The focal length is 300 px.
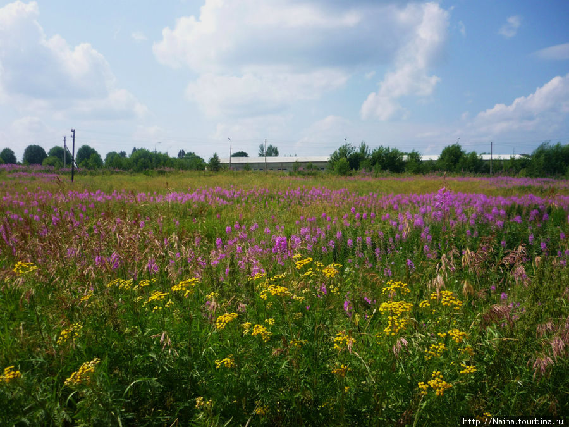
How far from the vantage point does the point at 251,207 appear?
9625 millimetres

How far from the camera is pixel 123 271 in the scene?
3.89 meters

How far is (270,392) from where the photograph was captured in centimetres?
200

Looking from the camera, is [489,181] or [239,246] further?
[489,181]

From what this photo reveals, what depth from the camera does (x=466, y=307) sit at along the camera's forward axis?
10.0ft

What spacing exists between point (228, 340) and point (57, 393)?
3.83 feet

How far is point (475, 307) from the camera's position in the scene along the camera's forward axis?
3.53m

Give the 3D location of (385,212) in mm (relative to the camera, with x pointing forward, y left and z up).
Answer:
(8164, -2778, 17)

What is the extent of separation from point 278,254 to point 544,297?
128 inches

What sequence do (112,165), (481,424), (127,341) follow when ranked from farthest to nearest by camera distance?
(112,165), (127,341), (481,424)

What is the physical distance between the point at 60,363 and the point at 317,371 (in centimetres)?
187

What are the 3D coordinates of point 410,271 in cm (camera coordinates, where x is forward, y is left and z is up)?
(412, -174, -80)

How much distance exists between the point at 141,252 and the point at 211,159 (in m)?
34.5

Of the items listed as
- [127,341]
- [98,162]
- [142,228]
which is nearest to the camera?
[127,341]

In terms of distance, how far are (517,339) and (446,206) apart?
321cm

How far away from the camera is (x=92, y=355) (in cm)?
231

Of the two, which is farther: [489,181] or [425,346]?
[489,181]

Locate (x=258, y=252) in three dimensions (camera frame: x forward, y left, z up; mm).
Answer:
(4812, 423, -632)

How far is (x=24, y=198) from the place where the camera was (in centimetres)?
1004

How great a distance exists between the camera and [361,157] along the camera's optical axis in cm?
4475

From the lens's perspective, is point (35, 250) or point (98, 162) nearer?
point (35, 250)

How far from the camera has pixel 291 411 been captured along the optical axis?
205 cm

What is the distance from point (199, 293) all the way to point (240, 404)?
1549mm
